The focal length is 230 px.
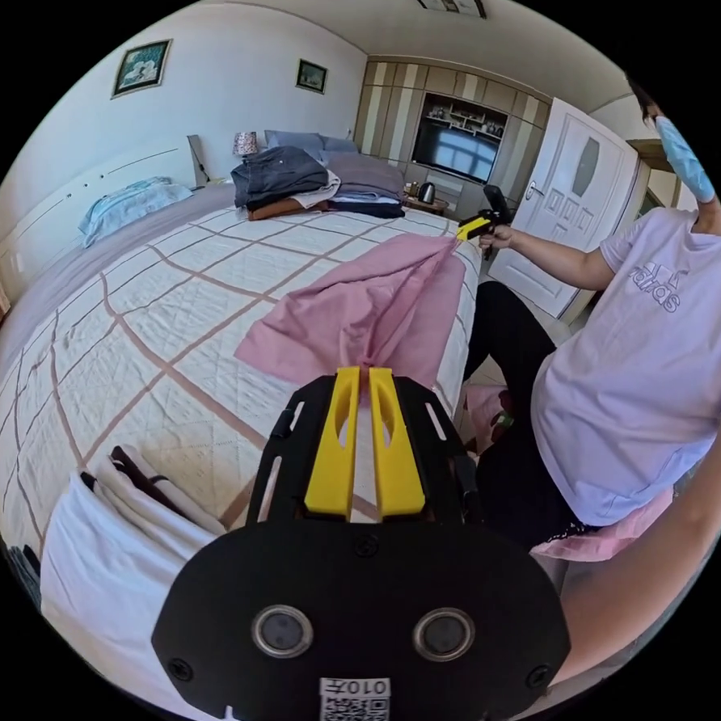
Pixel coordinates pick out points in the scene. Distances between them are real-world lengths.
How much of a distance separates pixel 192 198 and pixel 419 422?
1.90 m

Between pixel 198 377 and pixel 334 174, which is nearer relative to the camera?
pixel 198 377

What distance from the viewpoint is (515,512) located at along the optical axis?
284 millimetres

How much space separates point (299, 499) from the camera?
0.199 ft

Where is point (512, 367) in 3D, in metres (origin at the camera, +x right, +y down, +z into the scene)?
(0.435, 0.015, 0.566)

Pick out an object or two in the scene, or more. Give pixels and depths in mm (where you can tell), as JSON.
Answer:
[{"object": "bed", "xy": [167, 316], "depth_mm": 312}, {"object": "pink floral short sleeve", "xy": [369, 308]}, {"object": "folded white cloth", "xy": [94, 558]}, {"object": "pale blue pillow", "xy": [131, 203]}]

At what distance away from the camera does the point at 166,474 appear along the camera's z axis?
164 millimetres

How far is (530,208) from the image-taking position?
1.56 meters

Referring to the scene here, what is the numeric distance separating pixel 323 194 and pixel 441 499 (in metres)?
0.96

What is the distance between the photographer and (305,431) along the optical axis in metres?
0.08

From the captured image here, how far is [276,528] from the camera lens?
0.05 m

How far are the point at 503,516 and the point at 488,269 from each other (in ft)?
8.97

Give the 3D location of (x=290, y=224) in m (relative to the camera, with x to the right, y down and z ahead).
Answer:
(-0.229, -0.455, 0.658)

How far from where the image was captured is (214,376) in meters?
0.25

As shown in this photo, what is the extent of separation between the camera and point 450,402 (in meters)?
0.35

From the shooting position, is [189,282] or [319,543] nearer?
[319,543]

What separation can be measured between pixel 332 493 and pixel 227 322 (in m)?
0.34

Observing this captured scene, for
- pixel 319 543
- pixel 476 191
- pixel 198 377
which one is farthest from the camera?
pixel 476 191
